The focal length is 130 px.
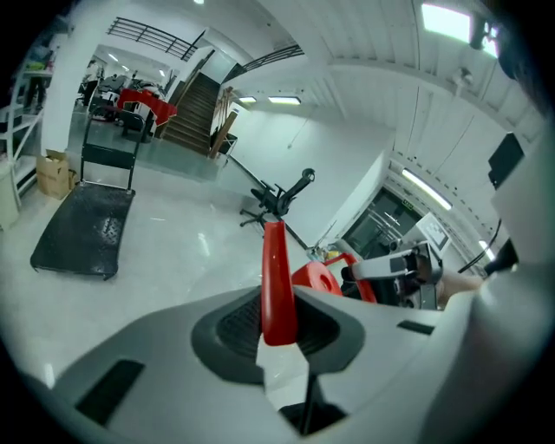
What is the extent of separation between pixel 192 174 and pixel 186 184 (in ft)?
0.82

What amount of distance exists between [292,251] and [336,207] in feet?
3.58

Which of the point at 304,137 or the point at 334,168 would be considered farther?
the point at 304,137

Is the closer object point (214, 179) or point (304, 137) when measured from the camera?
point (214, 179)

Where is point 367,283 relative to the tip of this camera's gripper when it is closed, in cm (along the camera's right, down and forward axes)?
(11.7, 2.9, 3.7)

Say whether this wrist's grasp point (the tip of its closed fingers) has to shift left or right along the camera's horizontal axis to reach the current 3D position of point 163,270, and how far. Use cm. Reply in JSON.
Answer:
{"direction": "left", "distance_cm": 80.5}

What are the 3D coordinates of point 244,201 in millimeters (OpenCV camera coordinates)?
(-523, -352, 2143)

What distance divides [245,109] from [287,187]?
4200 mm

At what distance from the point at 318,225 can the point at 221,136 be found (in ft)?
9.86

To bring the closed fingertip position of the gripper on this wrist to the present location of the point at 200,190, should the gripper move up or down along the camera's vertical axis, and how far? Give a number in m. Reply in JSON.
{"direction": "up", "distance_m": 0.487}

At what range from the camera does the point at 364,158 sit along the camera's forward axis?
189.2 centimetres

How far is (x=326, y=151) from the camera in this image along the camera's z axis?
7.689ft

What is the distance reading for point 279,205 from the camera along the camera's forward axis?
67.41 inches

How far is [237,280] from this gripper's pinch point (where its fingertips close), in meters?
1.12

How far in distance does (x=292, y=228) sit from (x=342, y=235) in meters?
2.64

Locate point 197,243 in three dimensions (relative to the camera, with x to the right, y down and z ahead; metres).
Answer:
(-0.740, 0.196, 1.129)

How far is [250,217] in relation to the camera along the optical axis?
2.21 m

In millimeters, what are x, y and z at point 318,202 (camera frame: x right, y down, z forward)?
(816, -380, 2381)

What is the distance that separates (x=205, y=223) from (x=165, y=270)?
74.6cm

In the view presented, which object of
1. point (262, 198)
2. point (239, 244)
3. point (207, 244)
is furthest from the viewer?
point (262, 198)

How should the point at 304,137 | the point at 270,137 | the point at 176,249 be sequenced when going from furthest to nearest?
the point at 270,137
the point at 304,137
the point at 176,249

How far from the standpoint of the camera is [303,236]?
2.52 m

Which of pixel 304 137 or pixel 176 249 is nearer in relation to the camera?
pixel 176 249

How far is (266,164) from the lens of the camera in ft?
11.12

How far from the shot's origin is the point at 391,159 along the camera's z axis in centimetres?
213.8

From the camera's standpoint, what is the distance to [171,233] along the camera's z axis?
1.01m

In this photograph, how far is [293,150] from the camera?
285.9 centimetres
